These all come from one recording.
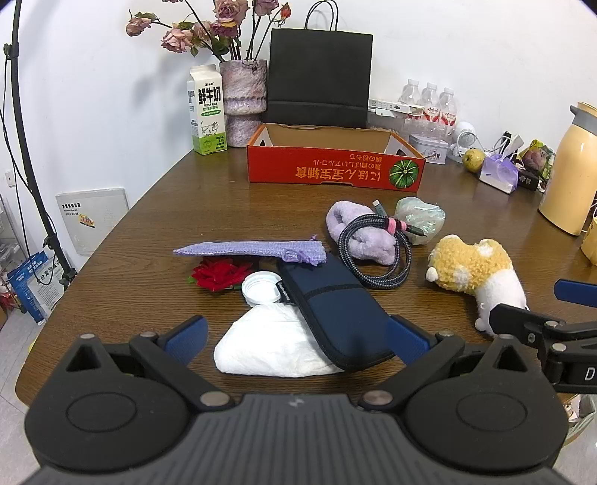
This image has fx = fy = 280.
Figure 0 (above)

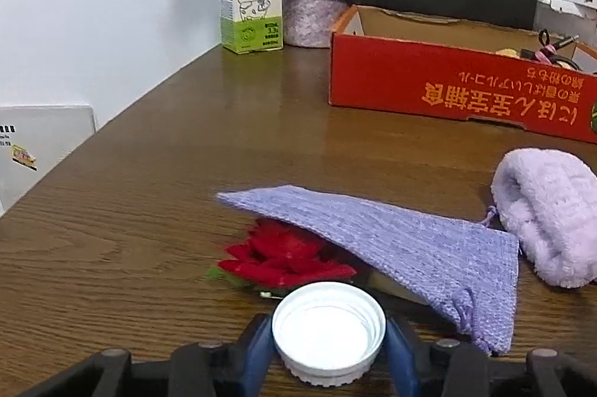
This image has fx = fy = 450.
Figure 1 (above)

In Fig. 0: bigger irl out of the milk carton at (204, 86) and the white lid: the milk carton
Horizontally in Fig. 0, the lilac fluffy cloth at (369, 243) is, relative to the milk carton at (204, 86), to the right.
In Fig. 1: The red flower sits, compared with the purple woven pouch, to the left in the photo.
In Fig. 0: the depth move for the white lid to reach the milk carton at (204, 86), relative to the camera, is farther
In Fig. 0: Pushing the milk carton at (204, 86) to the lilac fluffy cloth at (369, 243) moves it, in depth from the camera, closer
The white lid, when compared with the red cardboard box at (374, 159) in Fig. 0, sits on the left.
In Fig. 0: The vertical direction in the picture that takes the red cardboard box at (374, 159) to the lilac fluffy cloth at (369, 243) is down.
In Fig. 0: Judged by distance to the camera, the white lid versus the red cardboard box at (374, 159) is closer.
